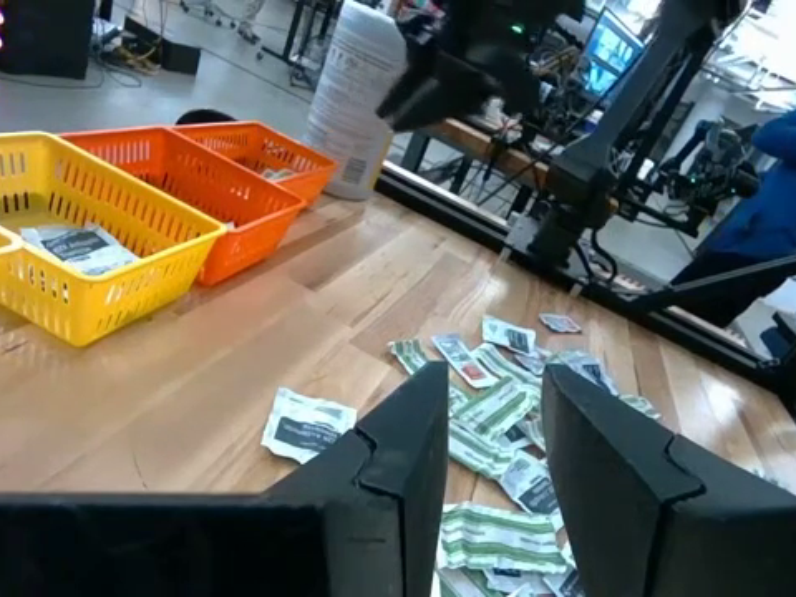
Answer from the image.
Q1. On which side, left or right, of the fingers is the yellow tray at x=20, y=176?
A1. Left

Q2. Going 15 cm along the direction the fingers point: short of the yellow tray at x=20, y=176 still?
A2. Yes

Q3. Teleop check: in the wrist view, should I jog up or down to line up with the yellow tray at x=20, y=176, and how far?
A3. 1.4 cm up

